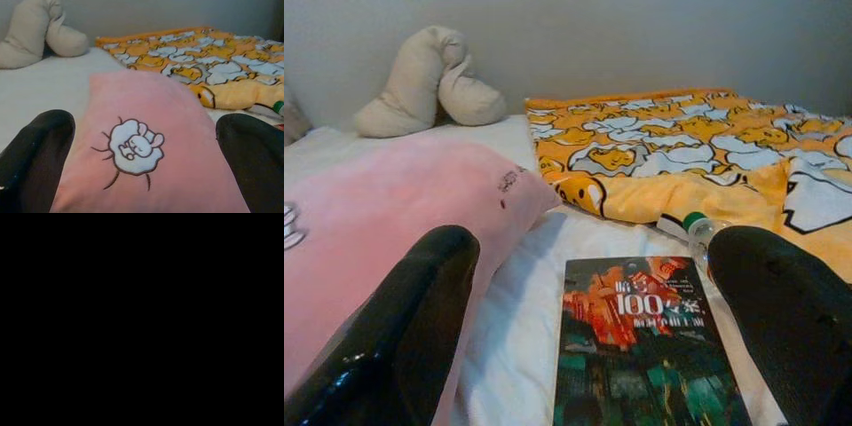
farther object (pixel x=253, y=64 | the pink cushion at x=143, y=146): pixel x=253, y=64
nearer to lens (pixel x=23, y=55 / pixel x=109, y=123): pixel x=109, y=123
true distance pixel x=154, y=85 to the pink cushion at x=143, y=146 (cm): 15.4
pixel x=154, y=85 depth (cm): 41.8
